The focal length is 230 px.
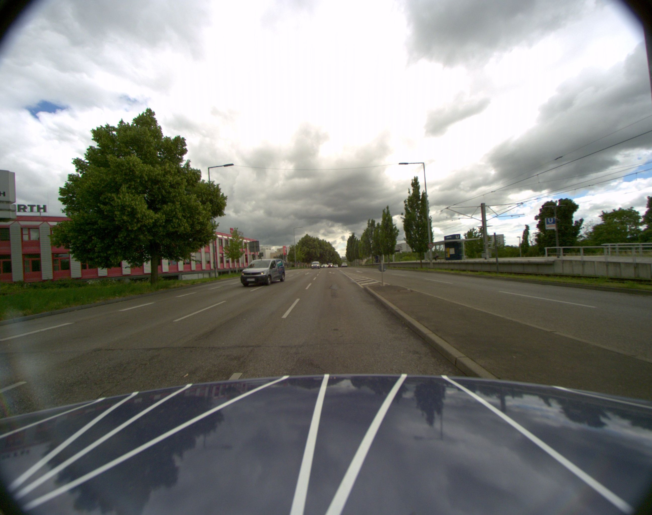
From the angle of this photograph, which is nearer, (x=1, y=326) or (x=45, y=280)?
(x=1, y=326)

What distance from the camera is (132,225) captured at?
1189 centimetres

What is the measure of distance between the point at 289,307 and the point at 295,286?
21.8 feet

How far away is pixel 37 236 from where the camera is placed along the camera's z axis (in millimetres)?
26640

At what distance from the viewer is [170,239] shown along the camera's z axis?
15473 millimetres

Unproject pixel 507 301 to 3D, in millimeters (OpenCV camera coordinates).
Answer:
(6324, 1440, 8009)

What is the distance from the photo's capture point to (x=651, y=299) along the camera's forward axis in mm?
7284

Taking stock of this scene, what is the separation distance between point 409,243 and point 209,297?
21.7m

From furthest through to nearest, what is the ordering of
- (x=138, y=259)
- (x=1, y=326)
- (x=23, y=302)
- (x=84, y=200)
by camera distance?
(x=138, y=259) > (x=84, y=200) > (x=23, y=302) > (x=1, y=326)

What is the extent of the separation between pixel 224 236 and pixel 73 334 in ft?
138

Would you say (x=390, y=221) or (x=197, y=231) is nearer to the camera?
(x=197, y=231)

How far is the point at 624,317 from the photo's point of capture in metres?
5.64

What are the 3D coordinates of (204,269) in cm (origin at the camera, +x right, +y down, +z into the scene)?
(-2066, 153, 3858)

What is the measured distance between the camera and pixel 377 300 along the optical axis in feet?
27.1

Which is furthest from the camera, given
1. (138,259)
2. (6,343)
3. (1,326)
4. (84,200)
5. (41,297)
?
(138,259)

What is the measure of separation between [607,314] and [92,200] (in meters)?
22.4

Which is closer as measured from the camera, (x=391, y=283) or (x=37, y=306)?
(x=37, y=306)

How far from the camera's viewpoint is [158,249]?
16213mm

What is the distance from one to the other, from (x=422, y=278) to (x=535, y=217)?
4220 centimetres

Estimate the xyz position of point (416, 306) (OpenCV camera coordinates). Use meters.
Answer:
(2.72, 1.42, 6.97)

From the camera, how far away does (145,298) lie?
12.8 meters

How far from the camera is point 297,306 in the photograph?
8364mm

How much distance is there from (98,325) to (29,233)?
3307cm
